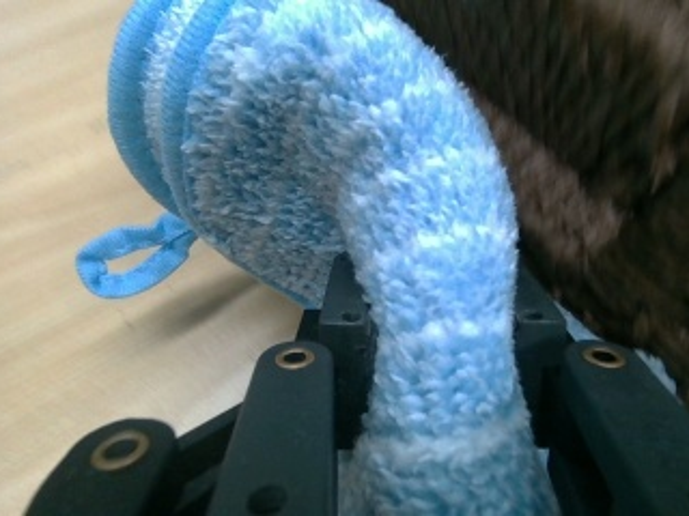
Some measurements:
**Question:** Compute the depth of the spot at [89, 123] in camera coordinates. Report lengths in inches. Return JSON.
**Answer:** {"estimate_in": 8.6}

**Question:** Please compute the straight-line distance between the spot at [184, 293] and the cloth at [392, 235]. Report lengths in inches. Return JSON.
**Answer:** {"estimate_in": 4.9}

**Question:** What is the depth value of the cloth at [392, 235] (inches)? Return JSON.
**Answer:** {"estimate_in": 2.9}

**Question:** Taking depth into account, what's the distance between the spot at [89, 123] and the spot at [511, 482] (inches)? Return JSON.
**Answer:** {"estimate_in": 9.0}

